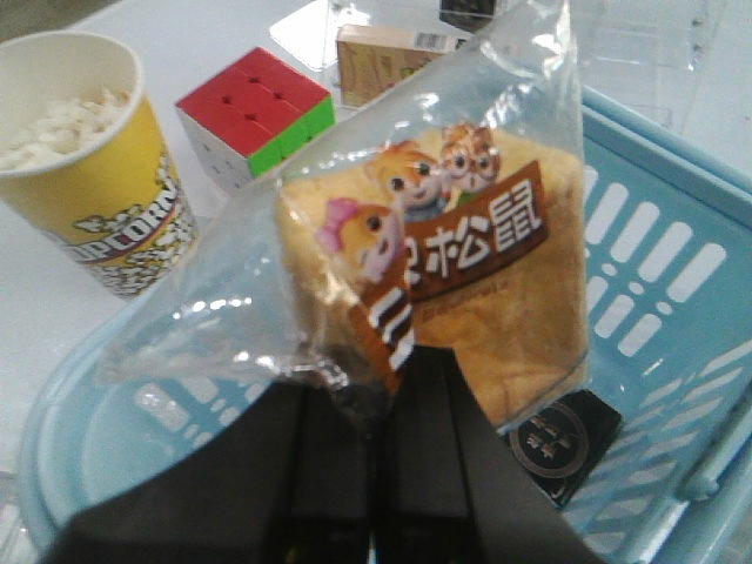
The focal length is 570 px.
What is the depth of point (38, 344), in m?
0.451
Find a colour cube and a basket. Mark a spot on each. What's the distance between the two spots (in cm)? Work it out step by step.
Colour cube: pixel (260, 111), depth ≈ 44.5 cm
Basket: pixel (670, 212), depth ≈ 29.7 cm
Offset across the image ≈ 25.6 cm
Depth offset = 44.5 − 29.7 = 14.8 cm
Straight-line distance = √(offset across the image² + depth offset²) = √(25.6² + 14.8²) = 29.6 cm
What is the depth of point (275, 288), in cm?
10.1
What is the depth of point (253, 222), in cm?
10.6
